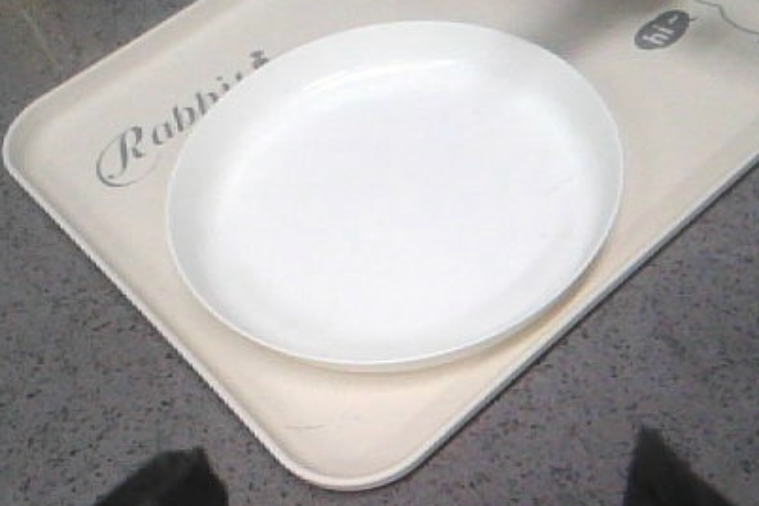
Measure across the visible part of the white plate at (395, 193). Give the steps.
Actual size ≈ 18.0 cm
Edge pixels: (170, 196), (618, 196)
Apparent size = 618 - 170 = 448 px
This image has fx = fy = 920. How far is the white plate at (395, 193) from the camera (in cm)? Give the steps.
Depth = focal length * actual size / apparent size = 920 * 18.0 / 448 = 37.0 cm
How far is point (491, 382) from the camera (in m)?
0.32
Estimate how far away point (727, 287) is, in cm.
34.4
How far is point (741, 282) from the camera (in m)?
0.34
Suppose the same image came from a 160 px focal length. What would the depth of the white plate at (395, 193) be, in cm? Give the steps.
Depth = focal length * actual size / apparent size = 160 * 18.0 / 448 = 6.4 cm
